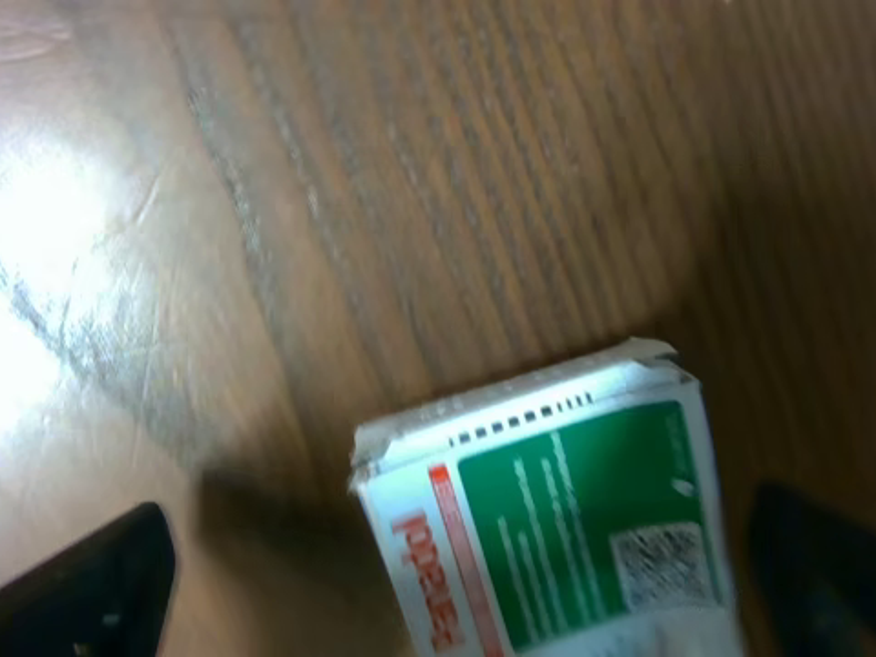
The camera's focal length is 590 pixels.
If the left and right halves of the photo were swapped, would the QR code end up in the left half?
A) no B) yes
Answer:
B
Between saying the QR code is on the photo's right and saying it is on the photo's left, which is accurate, the second or the first?
A) the first B) the second
Answer:
A
